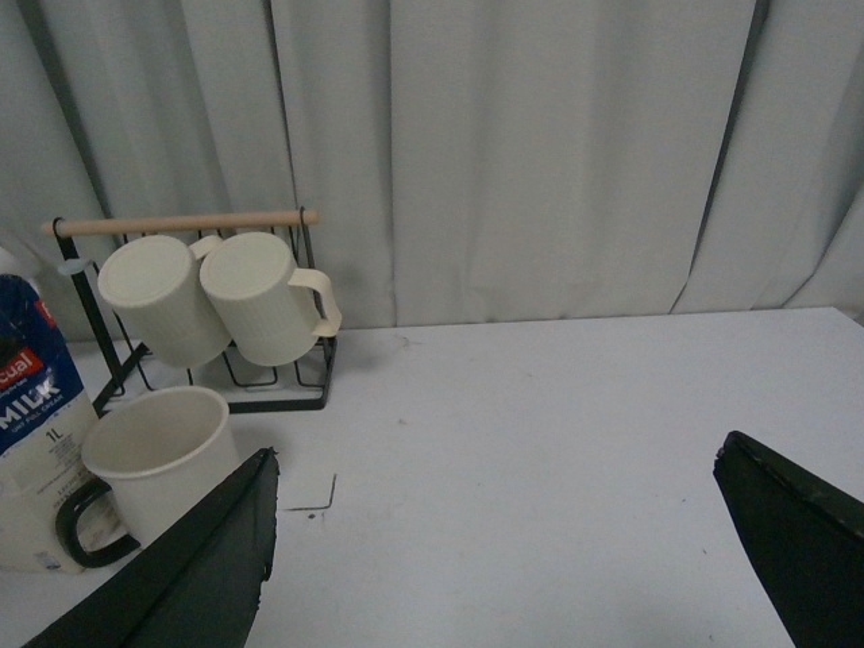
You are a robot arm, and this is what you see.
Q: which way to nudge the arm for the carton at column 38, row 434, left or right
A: Pretty sure it's left.
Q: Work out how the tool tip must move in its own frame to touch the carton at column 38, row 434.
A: Move 25.4 cm to the left, 15.2 cm down and 17.7 cm forward.
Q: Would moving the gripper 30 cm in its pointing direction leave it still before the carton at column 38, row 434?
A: No
